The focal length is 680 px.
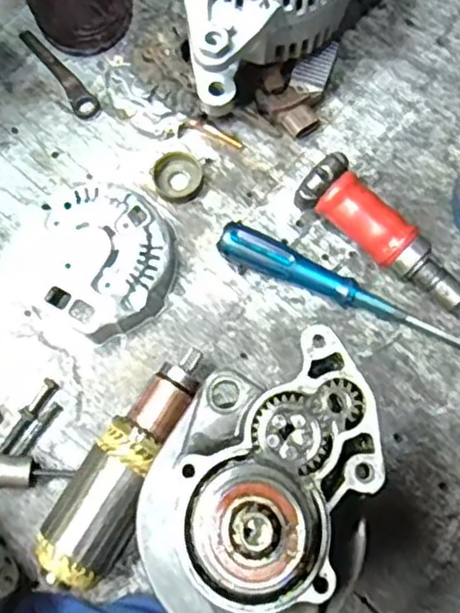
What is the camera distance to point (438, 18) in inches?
22.15

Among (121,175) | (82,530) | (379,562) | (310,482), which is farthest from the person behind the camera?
(121,175)

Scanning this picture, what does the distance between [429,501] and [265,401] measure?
21.0cm

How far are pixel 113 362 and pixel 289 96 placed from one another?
24.6cm

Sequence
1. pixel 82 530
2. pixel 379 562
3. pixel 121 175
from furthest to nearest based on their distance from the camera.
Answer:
pixel 121 175
pixel 379 562
pixel 82 530

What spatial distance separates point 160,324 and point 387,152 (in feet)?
0.737

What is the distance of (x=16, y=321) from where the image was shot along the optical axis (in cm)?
50.3

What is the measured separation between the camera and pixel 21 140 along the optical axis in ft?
1.761

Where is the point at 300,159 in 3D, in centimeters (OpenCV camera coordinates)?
(5.6, -11.7, 53.1)

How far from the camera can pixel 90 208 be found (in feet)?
1.606

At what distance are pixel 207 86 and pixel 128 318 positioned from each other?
0.178 metres

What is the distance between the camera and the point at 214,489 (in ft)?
1.005

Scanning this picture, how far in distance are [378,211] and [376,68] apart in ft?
0.490

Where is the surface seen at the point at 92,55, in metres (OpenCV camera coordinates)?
(-0.117, -0.214, 0.553)

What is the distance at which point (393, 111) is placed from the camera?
540 mm

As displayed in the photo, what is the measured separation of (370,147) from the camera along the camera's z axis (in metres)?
0.532

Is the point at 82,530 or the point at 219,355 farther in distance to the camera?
the point at 219,355

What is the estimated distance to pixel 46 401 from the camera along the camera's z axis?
0.487 meters

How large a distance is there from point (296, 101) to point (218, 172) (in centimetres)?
8.3

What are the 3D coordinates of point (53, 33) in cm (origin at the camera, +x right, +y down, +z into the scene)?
(-14.7, -22.6, 53.7)

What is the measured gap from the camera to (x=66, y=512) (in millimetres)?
432

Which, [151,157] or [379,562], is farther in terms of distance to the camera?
[151,157]

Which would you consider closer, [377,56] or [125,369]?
[125,369]
